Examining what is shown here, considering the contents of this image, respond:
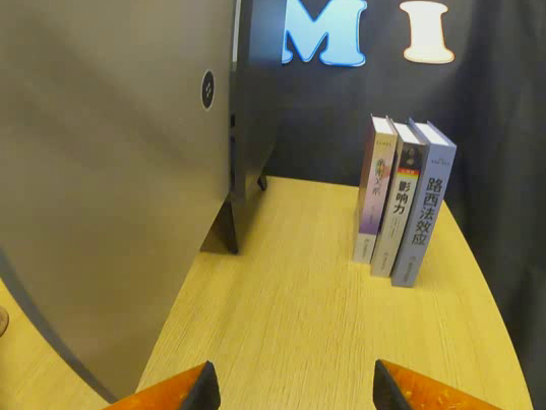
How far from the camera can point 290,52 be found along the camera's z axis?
866 mm

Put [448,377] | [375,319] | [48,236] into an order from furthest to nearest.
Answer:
[375,319] > [448,377] > [48,236]

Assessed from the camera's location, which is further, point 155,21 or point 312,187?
point 312,187

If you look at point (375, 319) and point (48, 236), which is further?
point (375, 319)

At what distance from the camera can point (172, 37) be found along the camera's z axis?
0.667 ft

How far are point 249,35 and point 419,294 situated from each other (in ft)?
1.524

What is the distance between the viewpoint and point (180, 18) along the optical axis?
0.205m

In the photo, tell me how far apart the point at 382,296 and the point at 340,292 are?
6.3 centimetres

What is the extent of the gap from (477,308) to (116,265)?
18.13 inches

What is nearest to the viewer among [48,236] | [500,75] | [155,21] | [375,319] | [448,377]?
[48,236]

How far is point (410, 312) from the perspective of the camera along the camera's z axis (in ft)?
1.275

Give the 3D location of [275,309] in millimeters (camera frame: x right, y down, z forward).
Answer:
(1, 156, 404)

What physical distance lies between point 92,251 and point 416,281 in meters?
0.444

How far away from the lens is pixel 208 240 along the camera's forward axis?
541mm

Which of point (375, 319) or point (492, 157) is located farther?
point (492, 157)

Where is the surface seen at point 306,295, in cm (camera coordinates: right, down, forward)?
(4.6, 14.2, 42.8)

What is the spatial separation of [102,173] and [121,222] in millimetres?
39

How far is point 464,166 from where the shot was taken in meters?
0.833

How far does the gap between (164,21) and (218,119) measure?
6.81 inches

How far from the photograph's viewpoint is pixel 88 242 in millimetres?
148

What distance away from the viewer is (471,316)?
36.7cm

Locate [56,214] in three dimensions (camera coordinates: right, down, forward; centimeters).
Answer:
(-9.8, 0.3, 12.2)

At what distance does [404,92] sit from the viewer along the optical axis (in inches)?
32.54
